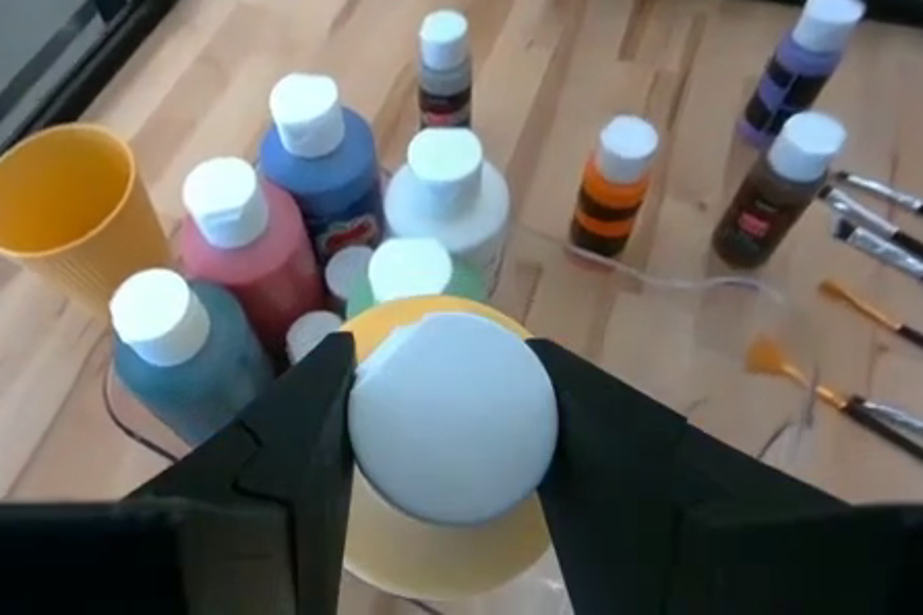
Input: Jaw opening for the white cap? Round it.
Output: 0.03m
